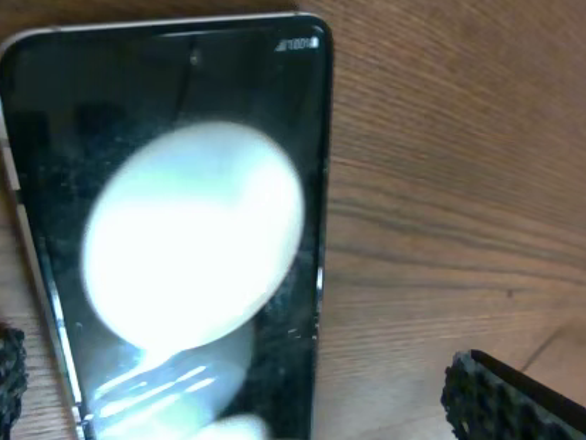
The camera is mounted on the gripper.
The surface at (24, 159) has a depth from the camera of 0.078 metres.
From the surface at (24, 159) to the surface at (478, 41) it is 0.144 metres.
The camera sees the surface at (510, 298) at a depth of 0.245 metres.
Taking the surface at (53, 405) as the reference, the surface at (502, 41) is farther away by 0.061 metres.
The estimated depth of the surface at (478, 41) from the camera is 0.158 metres.
The surface at (274, 169) lies at roughly 0.114 metres from the camera.
